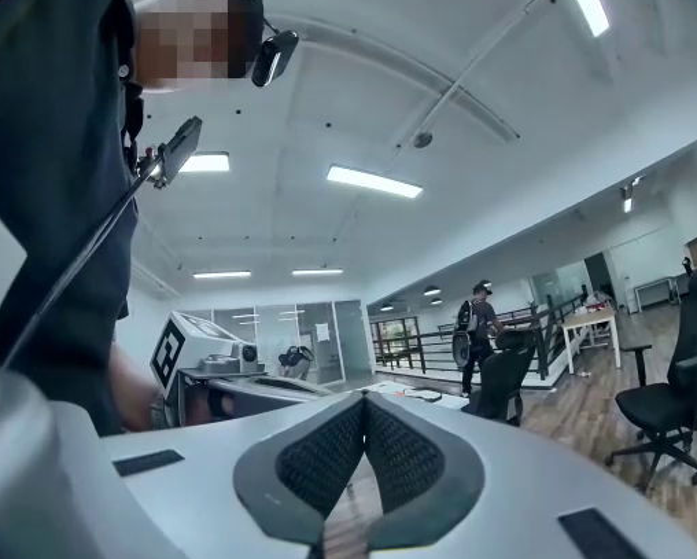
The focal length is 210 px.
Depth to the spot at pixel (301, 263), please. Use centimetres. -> 565.1 centimetres
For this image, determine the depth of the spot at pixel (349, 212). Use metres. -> 3.993 metres
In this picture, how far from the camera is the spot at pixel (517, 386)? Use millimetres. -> 1075 millimetres
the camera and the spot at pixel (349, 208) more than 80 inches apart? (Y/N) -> Y
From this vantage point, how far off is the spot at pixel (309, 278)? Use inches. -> 222.1 inches
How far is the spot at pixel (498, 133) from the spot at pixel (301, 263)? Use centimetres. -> 510.5 centimetres
